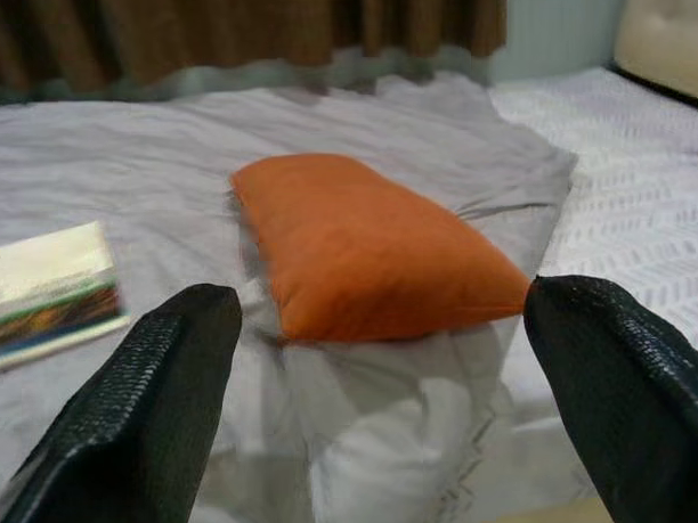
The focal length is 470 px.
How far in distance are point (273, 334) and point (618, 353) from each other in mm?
438

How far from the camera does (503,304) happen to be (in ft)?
1.333

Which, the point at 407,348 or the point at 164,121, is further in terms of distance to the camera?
the point at 164,121

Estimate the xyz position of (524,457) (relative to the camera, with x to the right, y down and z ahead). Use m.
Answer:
(0.193, 0.217, 0.505)

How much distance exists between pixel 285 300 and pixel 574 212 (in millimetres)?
558

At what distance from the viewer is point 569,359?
8.3cm

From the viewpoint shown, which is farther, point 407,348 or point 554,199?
point 554,199

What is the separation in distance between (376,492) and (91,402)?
1.220ft

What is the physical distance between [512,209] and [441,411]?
1.181 feet

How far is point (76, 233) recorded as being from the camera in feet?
2.333

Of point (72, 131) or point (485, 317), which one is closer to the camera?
point (485, 317)

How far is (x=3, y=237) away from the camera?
2.312 feet

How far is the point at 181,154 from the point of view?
918 millimetres

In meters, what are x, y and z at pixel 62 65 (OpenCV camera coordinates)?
(-0.633, -0.434, 1.018)

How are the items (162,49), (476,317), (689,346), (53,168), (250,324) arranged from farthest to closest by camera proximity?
(162,49) → (53,168) → (250,324) → (476,317) → (689,346)

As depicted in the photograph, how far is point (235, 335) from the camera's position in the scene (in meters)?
0.105

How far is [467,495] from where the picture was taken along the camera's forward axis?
0.526 m

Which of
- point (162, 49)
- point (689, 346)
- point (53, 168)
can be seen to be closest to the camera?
point (689, 346)

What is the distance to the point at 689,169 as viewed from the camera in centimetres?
81.2

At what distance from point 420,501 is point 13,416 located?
0.402 meters

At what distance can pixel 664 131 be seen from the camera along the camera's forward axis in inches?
36.75

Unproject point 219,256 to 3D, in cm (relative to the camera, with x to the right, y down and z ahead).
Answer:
(-18.0, -0.6, 64.6)

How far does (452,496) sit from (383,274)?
1.038 ft
